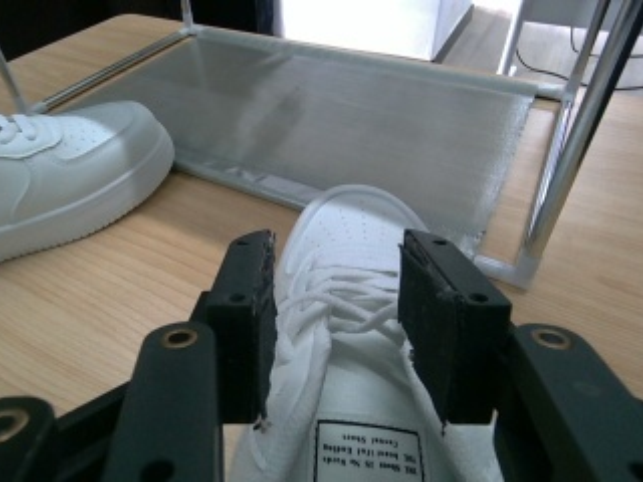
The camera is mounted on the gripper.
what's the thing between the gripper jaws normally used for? wearing on a foot
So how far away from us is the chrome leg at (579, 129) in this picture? Close to 8 in.
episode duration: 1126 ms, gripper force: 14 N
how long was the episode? The episode lasted 1126 ms.
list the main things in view two white shoes, a metal-framed rack, a wooden surface, black gripper jaws
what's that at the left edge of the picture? It's a white shoe, partly cut off by the frame.
